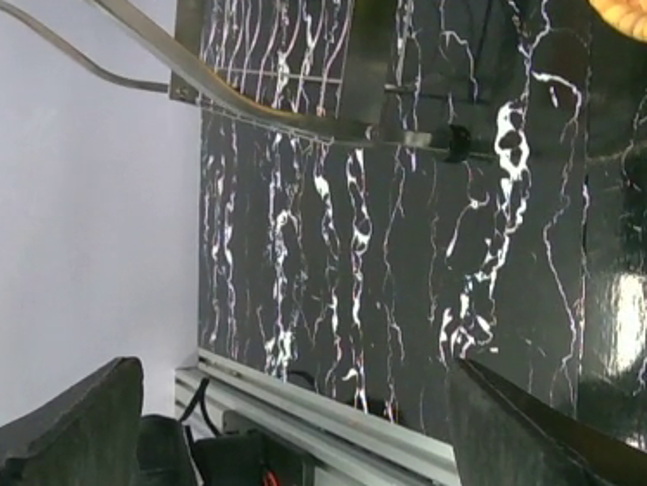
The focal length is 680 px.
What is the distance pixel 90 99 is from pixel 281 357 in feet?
1.507

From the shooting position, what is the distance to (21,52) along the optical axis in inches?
32.83

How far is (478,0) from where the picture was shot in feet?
1.344

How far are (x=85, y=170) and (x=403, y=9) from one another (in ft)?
1.772

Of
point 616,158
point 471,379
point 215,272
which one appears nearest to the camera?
point 471,379

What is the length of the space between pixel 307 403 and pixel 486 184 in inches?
10.94

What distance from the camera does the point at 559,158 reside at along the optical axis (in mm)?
351

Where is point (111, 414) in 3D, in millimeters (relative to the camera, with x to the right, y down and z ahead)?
(-38, 31, 120)

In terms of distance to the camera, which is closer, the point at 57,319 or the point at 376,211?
the point at 376,211

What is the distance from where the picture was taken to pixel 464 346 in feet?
1.346

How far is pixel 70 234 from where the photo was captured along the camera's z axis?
2.824ft

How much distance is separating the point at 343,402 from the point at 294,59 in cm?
30.9

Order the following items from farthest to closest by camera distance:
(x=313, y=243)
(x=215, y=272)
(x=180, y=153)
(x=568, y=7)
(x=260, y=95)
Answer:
(x=180, y=153) > (x=215, y=272) > (x=260, y=95) > (x=313, y=243) > (x=568, y=7)

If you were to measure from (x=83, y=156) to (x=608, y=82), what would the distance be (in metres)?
0.701

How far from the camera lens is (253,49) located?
28.02 inches

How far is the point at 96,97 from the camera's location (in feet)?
2.877

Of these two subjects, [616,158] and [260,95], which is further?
[260,95]

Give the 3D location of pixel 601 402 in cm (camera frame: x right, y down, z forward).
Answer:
(13.2, 7.6, 32.2)

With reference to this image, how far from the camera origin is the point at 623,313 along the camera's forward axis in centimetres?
31.4

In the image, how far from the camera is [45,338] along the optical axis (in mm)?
847

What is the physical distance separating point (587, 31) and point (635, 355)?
158 mm

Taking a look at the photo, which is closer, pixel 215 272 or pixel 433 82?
pixel 433 82

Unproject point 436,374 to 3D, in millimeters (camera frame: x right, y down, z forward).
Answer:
(72, 84, 431)
